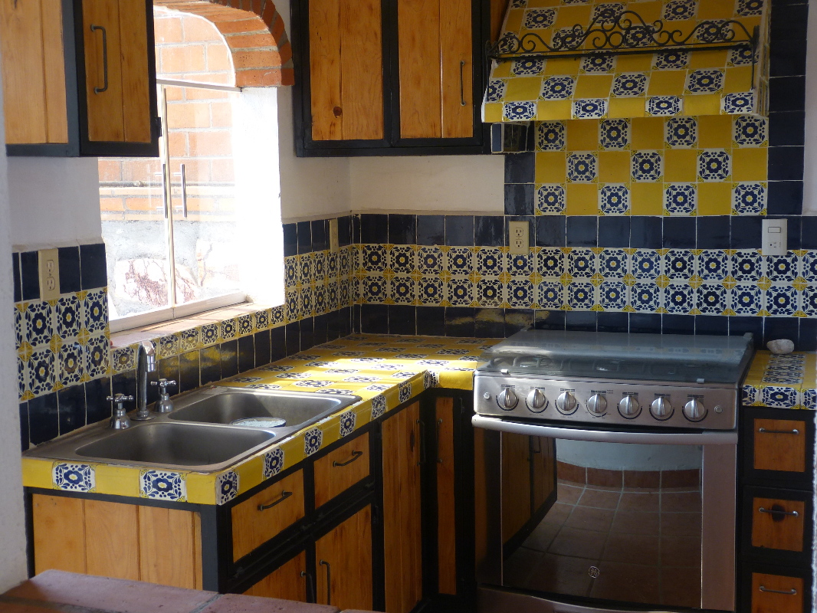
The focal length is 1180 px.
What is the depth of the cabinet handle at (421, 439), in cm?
349.5
